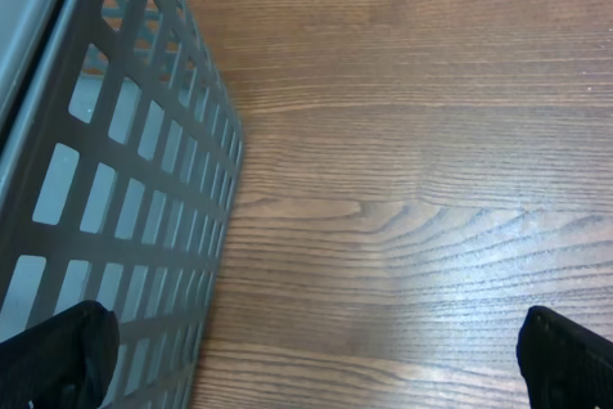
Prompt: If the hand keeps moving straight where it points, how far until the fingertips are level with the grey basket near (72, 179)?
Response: Approx. 0.052 m

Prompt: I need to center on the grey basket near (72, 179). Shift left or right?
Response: Left

